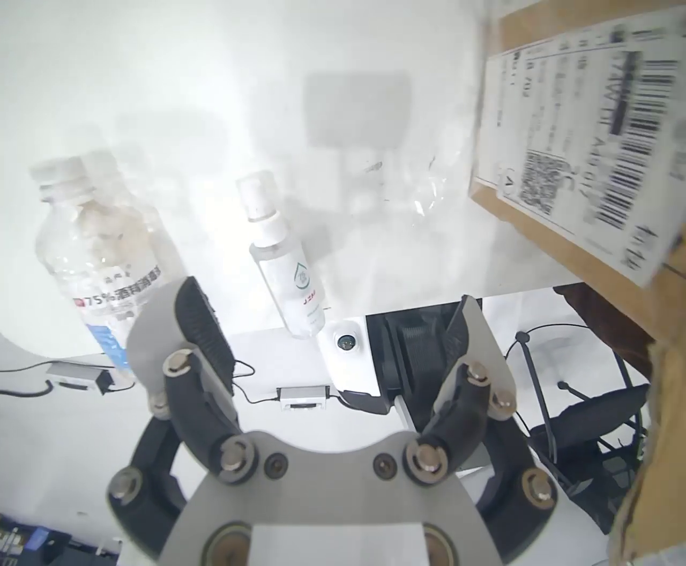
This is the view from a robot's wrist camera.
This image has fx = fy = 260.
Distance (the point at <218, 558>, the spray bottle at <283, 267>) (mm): 166
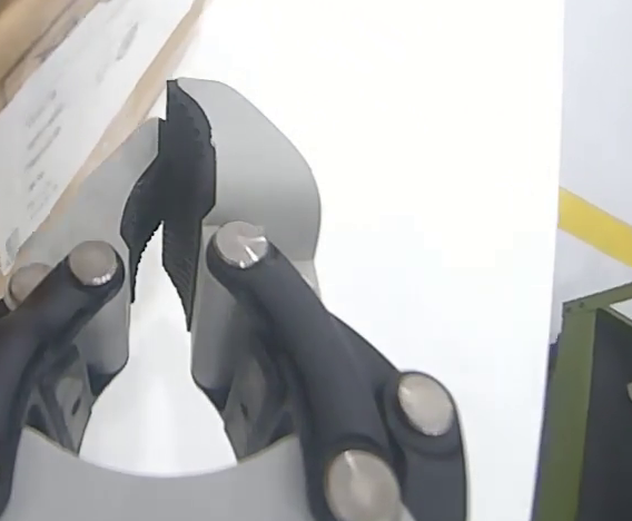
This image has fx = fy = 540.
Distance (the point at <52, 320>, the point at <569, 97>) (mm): 1568
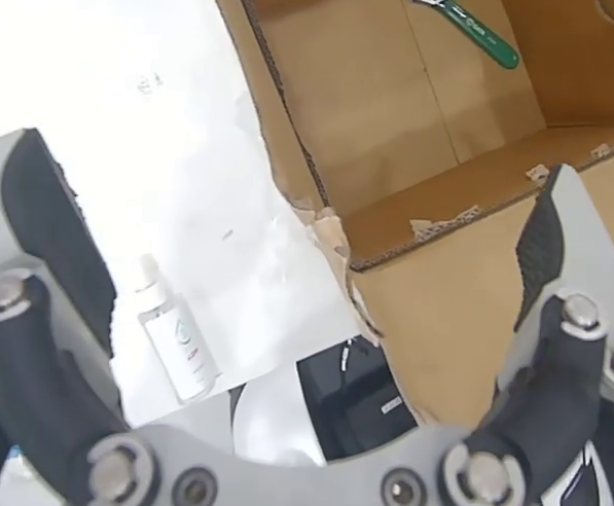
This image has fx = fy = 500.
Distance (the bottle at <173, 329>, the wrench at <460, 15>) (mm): 428
